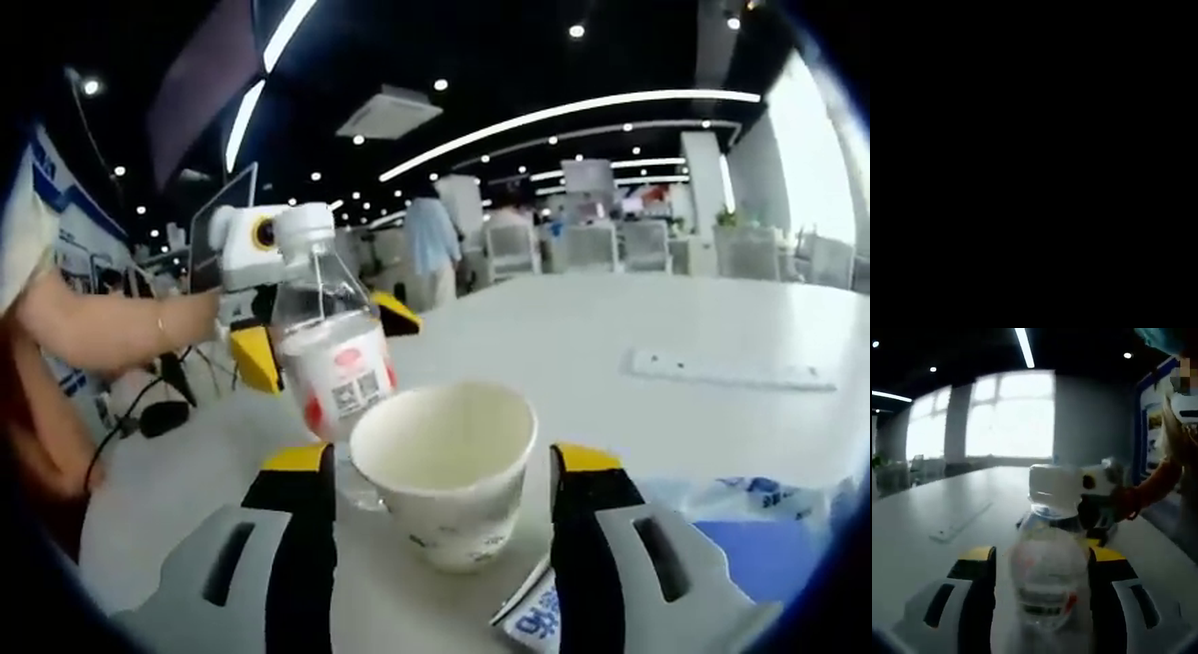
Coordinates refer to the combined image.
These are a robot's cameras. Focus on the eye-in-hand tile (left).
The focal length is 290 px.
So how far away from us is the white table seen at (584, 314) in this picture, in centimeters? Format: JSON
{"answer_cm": 44.7}

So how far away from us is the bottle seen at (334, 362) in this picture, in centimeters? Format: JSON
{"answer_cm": 12.2}

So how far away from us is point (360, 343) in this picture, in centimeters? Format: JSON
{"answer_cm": 13.0}

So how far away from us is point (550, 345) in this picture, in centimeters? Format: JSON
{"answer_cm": 35.5}

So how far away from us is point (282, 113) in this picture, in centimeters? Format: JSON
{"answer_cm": 209.3}

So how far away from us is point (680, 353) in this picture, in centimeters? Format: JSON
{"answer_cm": 24.3}

